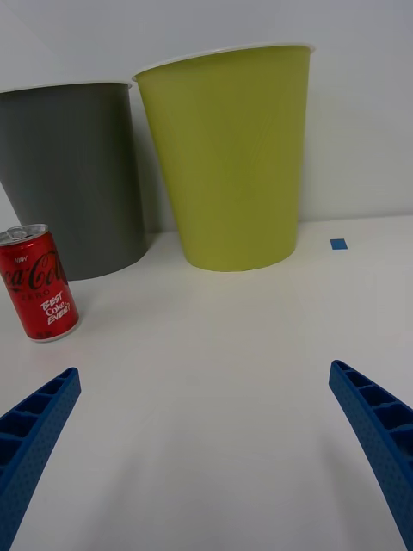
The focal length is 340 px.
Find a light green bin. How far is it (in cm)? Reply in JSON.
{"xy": [233, 156], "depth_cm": 34.7}
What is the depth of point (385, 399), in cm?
12.1
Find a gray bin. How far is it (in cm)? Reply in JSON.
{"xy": [77, 173], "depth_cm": 39.2}
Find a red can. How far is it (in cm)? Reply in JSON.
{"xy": [39, 284], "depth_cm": 30.1}
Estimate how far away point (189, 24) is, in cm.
44.5
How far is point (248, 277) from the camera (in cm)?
39.8
